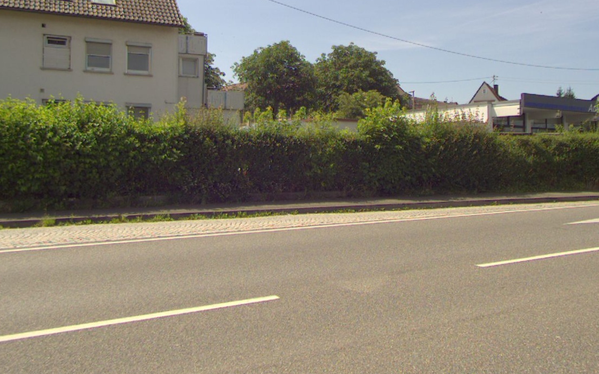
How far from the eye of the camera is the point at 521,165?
17.7m

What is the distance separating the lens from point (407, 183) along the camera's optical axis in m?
16.0

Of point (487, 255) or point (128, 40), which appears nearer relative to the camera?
point (487, 255)

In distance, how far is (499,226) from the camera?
10100 millimetres

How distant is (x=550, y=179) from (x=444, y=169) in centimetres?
445

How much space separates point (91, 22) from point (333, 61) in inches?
1397

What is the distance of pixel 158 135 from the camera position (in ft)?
42.0

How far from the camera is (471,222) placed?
35.0 feet

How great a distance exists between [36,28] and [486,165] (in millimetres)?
19738

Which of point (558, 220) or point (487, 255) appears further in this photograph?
point (558, 220)

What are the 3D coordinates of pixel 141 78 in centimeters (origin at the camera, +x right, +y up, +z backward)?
(-770, 508, -2542)

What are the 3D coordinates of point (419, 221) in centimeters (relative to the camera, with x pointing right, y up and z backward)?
(232, -64, -1068)

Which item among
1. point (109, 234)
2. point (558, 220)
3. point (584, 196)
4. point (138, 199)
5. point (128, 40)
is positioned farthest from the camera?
point (128, 40)

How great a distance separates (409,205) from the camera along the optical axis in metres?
14.0

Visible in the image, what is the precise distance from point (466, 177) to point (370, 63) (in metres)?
40.2

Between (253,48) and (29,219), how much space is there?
4624 centimetres

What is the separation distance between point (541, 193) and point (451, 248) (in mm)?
9574

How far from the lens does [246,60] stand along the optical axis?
168ft

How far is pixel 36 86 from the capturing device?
23.3 m

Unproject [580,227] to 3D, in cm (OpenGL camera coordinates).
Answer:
(507, -69, -1005)

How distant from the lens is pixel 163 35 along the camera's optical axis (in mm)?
25797

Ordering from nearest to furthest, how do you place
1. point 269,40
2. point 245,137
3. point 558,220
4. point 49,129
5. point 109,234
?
point 109,234 < point 558,220 < point 49,129 < point 245,137 < point 269,40

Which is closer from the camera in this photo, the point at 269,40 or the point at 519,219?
the point at 519,219
